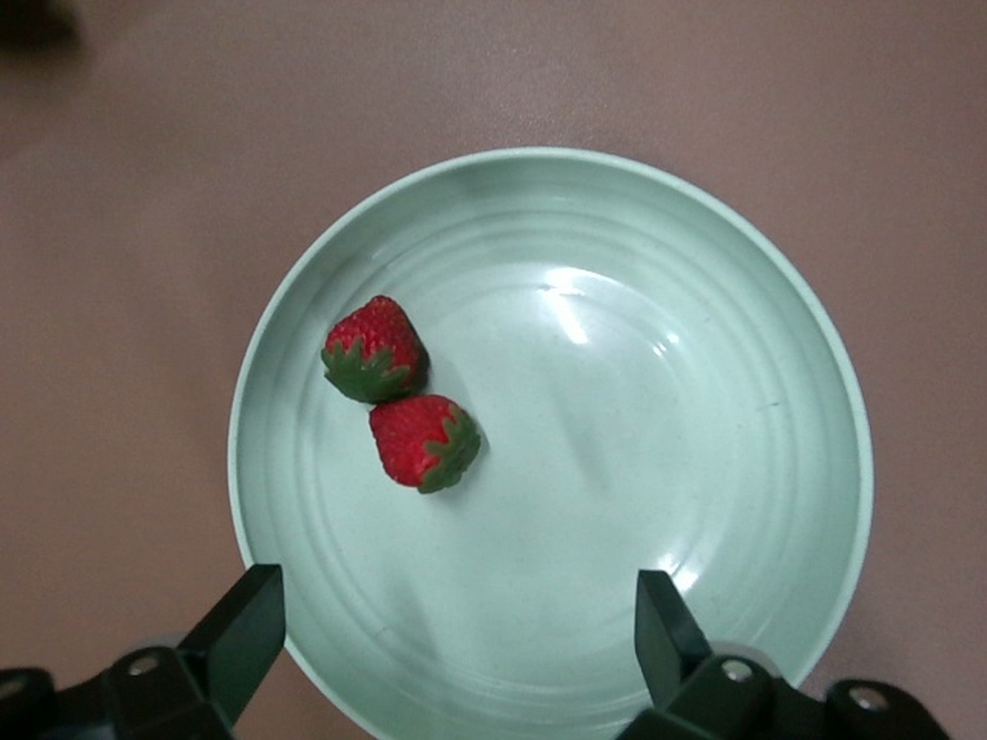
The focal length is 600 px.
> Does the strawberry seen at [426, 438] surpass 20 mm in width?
yes
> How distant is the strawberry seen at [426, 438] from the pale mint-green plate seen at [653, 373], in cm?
Straight line: 8 cm.
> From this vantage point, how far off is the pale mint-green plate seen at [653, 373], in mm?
I'd say 196 mm.
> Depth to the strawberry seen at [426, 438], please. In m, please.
About 0.18 m.
